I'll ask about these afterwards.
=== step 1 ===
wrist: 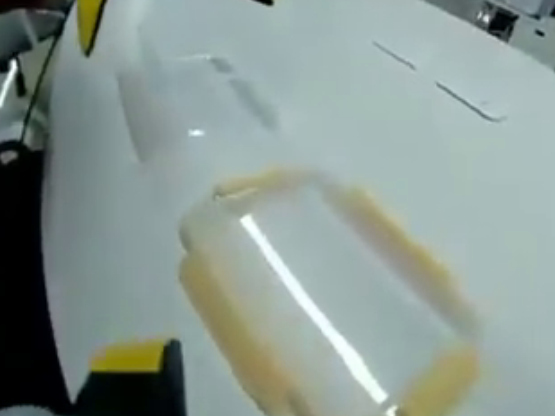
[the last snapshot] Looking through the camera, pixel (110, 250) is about 26 centimeters away.
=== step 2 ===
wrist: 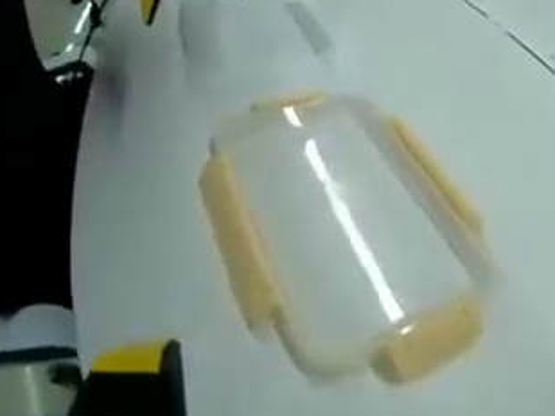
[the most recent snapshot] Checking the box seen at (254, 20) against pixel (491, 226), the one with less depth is pixel (491, 226).
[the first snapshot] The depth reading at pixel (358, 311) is 24 centimeters.
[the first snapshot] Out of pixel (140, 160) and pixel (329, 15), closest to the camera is pixel (140, 160).
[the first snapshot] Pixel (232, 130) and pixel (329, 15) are 55 centimeters apart.
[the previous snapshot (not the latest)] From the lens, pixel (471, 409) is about 19 centimeters away.
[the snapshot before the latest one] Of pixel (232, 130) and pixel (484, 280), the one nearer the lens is pixel (484, 280).
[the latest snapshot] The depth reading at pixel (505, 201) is 25 centimeters.
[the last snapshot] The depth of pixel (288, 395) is 18 centimeters.
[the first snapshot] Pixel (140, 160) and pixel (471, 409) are 33 centimeters apart.
